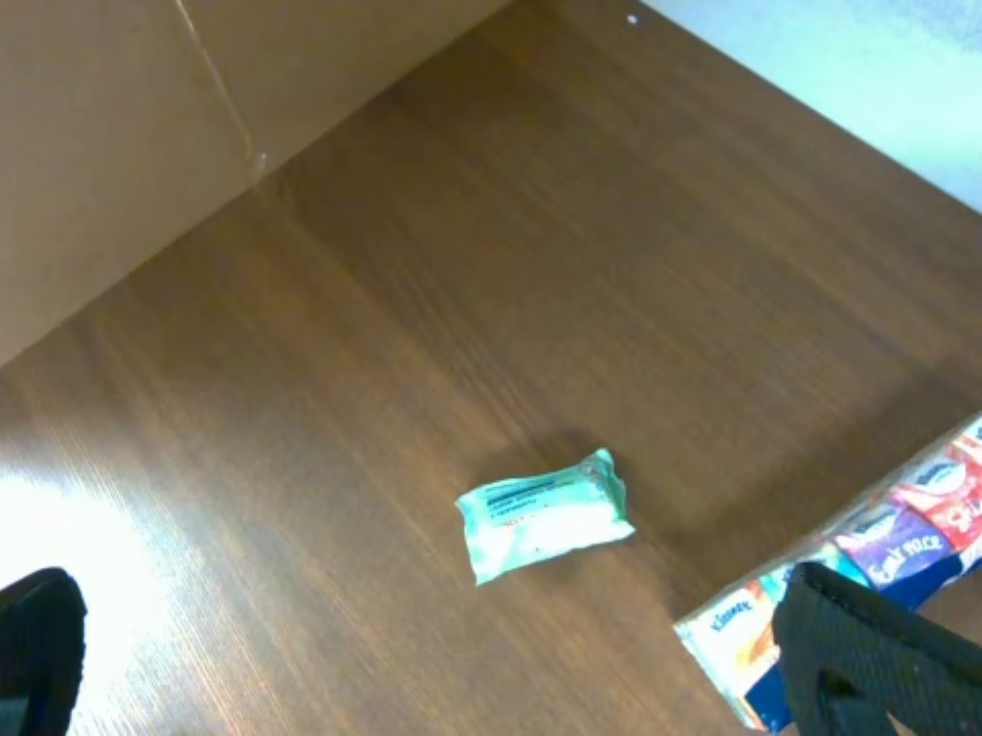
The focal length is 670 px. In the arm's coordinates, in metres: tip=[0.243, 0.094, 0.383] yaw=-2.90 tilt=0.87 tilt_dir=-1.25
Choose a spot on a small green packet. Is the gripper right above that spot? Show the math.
Small green packet: at (539, 518)
Where the gripper would land: (502, 649)
Offset right in the image ≈ 0.027 m
Offset up in the image ≈ 0.083 m
Image right, in the arm's axes = (cos(yaw), sin(yaw)) = (cos(-2.90), sin(-2.90)) = (-0.971, -0.239)
Image up, in the arm's axes = (-sin(yaw), cos(yaw)) = (0.239, -0.971)
Move = offset right × image right + offset up × image up = 0.027 × (-0.971, -0.239) + 0.083 × (0.239, -0.971) = (-0.006, -0.087) m
Target = tip + move = (0.243, 0.094) + (-0.006, -0.087) = (0.237, 0.007) m
Distance to move = √((-0.006)² + (-0.087)²) = 0.087 m
Lined up (within 0.02 m)? 0.087 ≥ 0.02, so no
